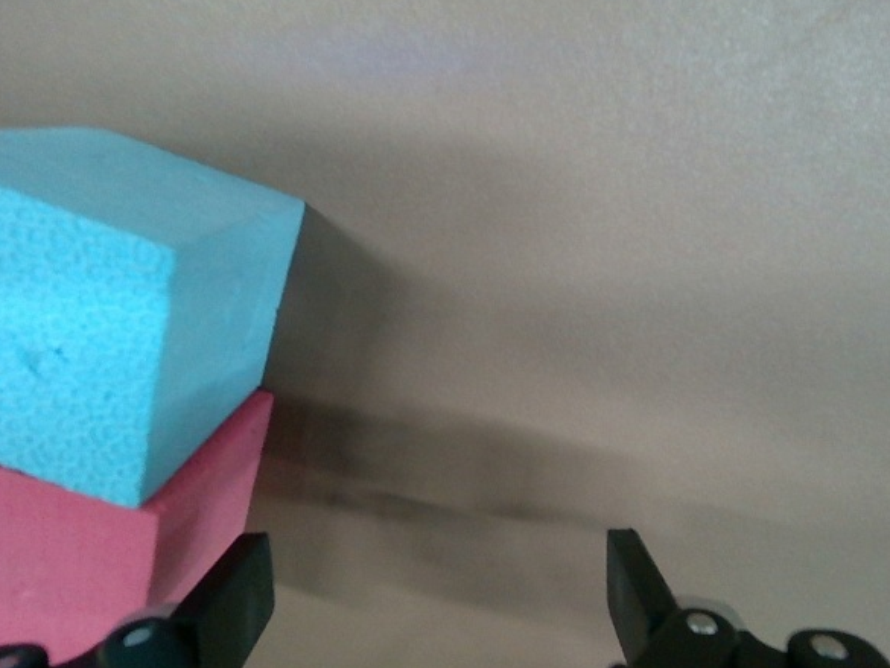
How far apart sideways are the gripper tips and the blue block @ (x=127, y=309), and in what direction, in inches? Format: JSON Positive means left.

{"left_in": 2.0}

